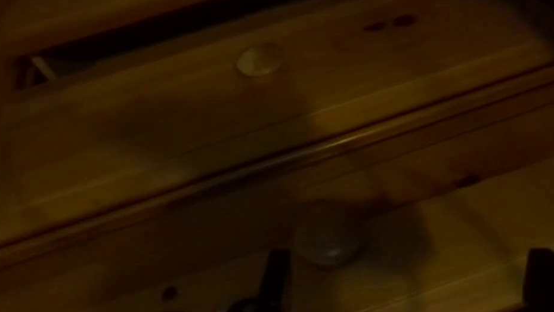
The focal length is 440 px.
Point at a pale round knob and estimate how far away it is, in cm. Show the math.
Position in the image: (260, 61)
Endpoints: (237, 67), (282, 54)
Span in pixels = √((282 - 237)² + (67 - 54)²) = 47 px
Physical span ≈ 4.4 cm
Depth = focal length × physical span / span in pixels = 440 × 4.4 / 47 = 41.2 cm
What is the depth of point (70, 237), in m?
0.33
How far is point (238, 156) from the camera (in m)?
0.35
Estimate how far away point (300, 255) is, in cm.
28.1
